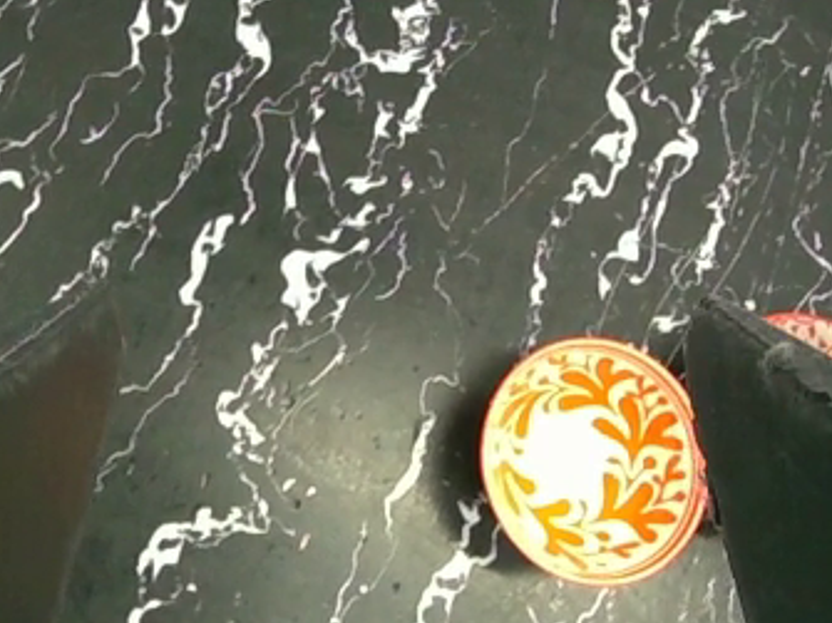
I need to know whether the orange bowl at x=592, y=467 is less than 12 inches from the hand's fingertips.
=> nope
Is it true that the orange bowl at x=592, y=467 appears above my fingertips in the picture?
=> nope
